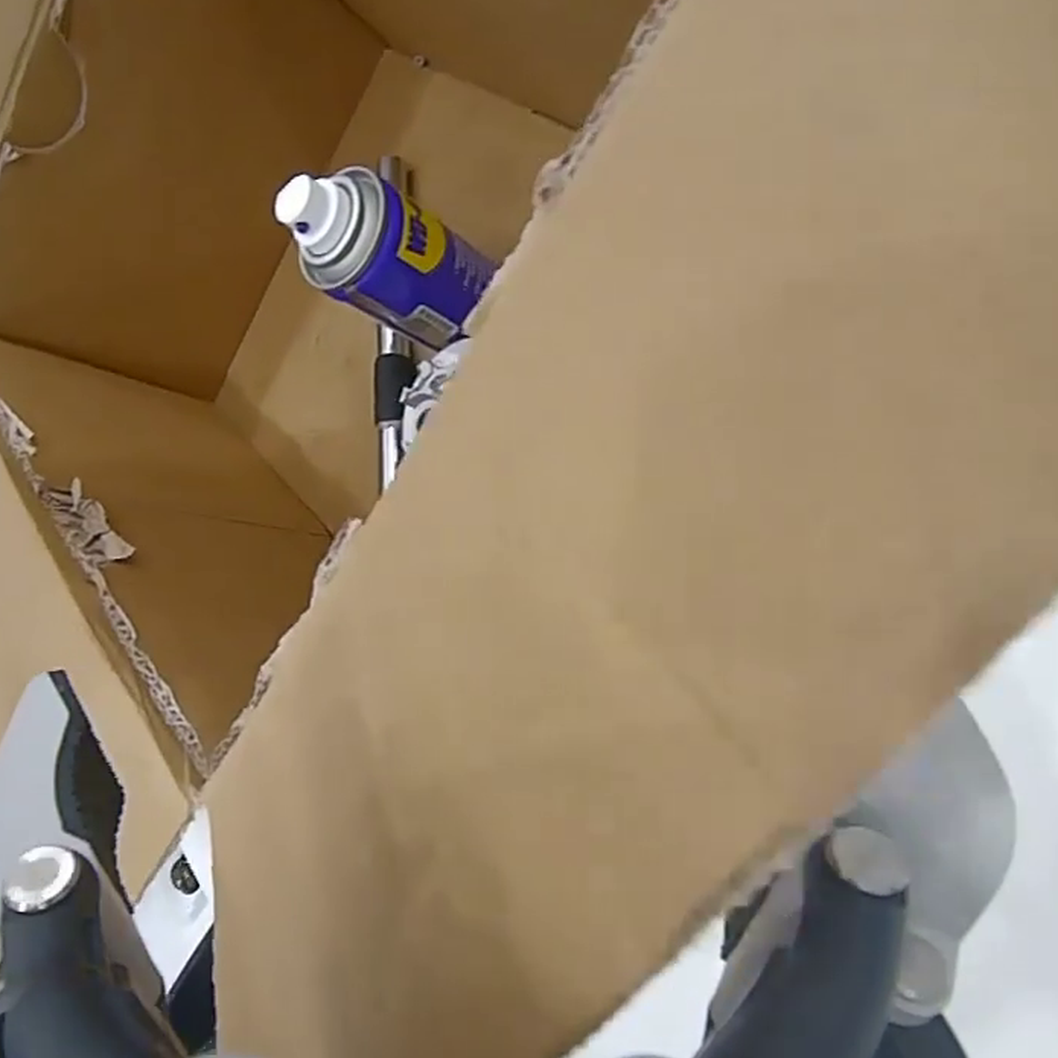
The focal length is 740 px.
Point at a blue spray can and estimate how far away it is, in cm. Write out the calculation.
Location: (393, 239)
Endpoints: (350, 304), (406, 197)
Apparent span = sqrt((406 - 350)^2 + (304 - 197)^2) = 121 px
Actual span ≈ 4.3 cm
Distance = focal length * actual span / apparent span = 740 * 4.3 / 121 = 26.3 cm
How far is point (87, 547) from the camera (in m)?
0.274
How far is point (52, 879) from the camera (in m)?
0.078
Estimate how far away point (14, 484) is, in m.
0.280
